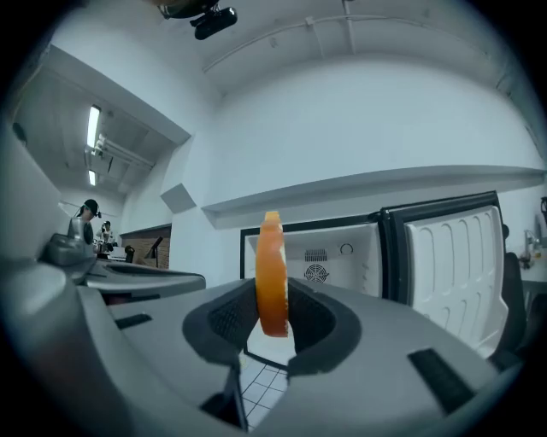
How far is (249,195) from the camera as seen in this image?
2.315 feet

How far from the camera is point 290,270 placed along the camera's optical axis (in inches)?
20.44

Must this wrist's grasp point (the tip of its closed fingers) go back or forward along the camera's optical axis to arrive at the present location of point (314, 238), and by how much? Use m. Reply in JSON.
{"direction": "forward", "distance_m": 0.278}

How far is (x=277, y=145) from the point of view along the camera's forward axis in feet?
2.310

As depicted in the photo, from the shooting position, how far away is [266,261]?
9.4cm

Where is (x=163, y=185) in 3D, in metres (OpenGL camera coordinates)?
(-0.933, 0.263, -0.883)

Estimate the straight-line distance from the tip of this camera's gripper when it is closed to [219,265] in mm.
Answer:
888

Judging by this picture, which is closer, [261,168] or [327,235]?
[327,235]

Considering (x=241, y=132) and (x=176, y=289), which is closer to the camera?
(x=176, y=289)

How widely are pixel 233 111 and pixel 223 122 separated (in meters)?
0.152

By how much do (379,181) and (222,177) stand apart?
0.942 metres

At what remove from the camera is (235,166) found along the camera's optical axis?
803 millimetres

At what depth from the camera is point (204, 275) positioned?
80.9cm

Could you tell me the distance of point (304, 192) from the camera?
0.683 meters

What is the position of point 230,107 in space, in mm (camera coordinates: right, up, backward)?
(-459, 1159, -1082)

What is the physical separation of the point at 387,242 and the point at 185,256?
1.068m

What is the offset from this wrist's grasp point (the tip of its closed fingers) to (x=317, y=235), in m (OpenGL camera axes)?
(0.127, 0.002, -0.237)

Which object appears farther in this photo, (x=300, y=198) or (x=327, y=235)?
(x=300, y=198)

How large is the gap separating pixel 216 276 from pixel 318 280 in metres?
0.724

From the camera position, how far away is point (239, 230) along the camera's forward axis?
84.7 cm

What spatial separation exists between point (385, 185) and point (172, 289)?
2.803ft

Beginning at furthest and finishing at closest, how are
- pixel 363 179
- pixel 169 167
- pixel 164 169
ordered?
pixel 164 169, pixel 169 167, pixel 363 179

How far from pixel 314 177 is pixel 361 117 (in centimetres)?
48.0

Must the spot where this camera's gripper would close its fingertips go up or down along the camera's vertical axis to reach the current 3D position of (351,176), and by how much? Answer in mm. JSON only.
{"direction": "up", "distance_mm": 238}

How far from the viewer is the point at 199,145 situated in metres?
0.882

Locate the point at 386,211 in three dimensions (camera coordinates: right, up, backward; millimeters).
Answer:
(220, 11, -205)

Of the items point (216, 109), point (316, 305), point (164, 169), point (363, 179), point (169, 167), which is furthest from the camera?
point (164, 169)
